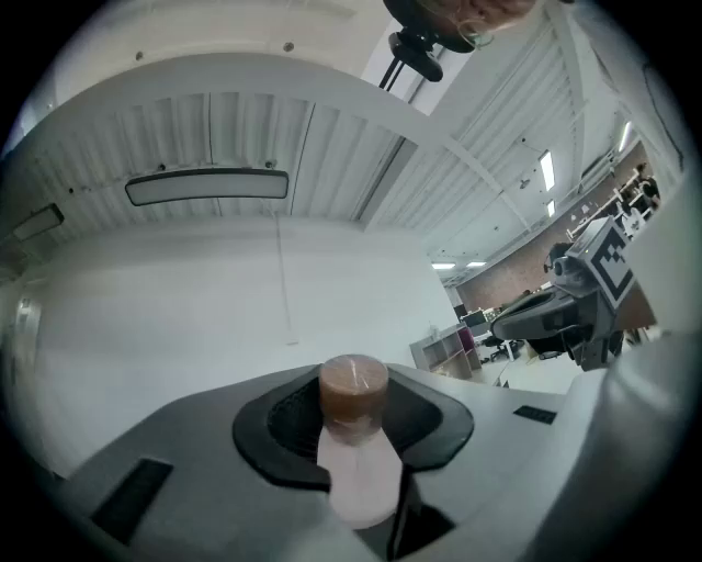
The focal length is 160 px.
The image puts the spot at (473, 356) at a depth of 1.63 meters.
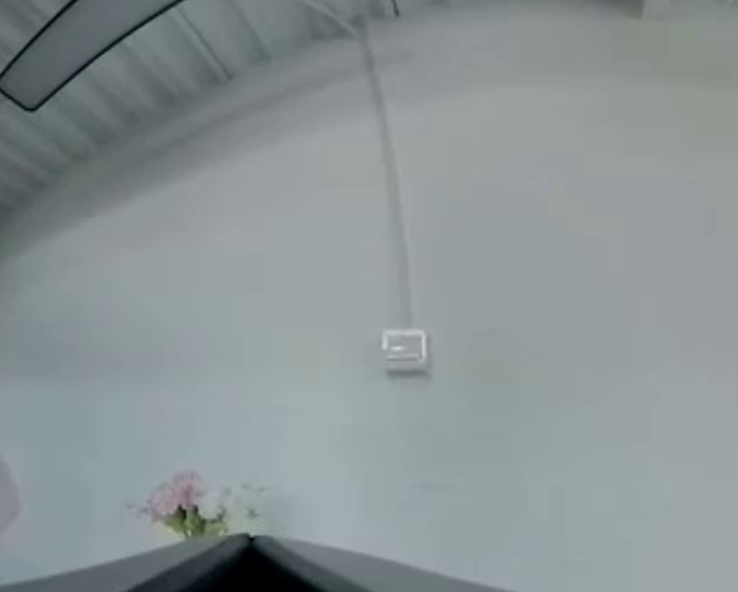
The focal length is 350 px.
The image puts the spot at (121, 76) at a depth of 1.24 meters.
